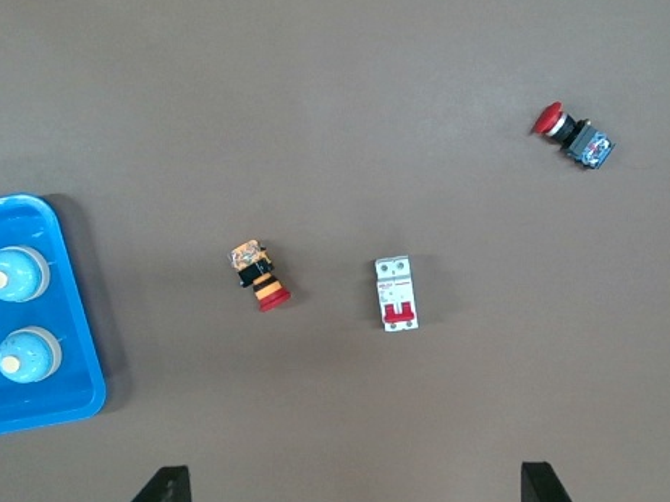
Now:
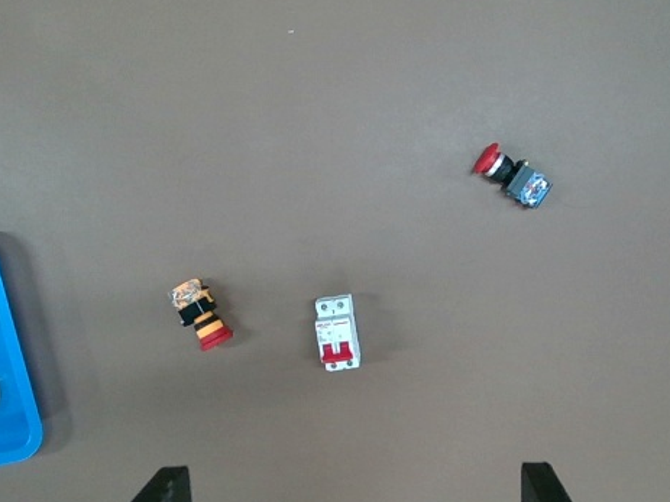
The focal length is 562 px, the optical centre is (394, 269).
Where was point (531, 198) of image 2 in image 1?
[593, 159]
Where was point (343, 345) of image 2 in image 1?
[405, 305]
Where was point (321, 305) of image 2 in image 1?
[382, 266]
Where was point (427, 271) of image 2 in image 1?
[485, 232]
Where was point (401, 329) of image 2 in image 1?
[458, 290]
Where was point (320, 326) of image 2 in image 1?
[382, 286]
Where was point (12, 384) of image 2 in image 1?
[75, 343]
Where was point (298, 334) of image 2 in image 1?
[358, 295]
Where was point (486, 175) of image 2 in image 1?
[547, 135]
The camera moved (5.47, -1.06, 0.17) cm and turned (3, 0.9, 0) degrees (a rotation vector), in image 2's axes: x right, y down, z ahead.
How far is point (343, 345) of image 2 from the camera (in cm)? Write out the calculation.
Same point in image 1: (405, 305)
Lens distortion: small
With the camera's turn undone = (405, 305) rotated by (-3, -0.9, 0) degrees = (396, 335)
Shift in x = 396 - 343 = 53 px
Pixels from centre = 396 - 394 = 2 px
Depth = (focal length * move right - pixels from centre * move ahead) / shift = (562 * 5.47 - 2 * 0.17) / 53 = (3074.14 - 0.34) / 53 = 3073.8 / 53 = 58.0 cm
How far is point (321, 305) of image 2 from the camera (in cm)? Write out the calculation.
Same point in image 1: (382, 266)
Lens distortion: small
With the camera's turn undone = (382, 266) rotated by (-3, -0.9, 0) degrees = (373, 295)
Shift in x = 373 - 321 = 52 px
Pixels from centre = 373 - 394 = -21 px
Depth = (focal length * move right - pixels from centre * move ahead) / shift = (562 * 5.47 - (-21) * 0.17) / 52 = (3074.14 - (-3.57)) / 52 = 3077.71 / 52 = 59.2 cm
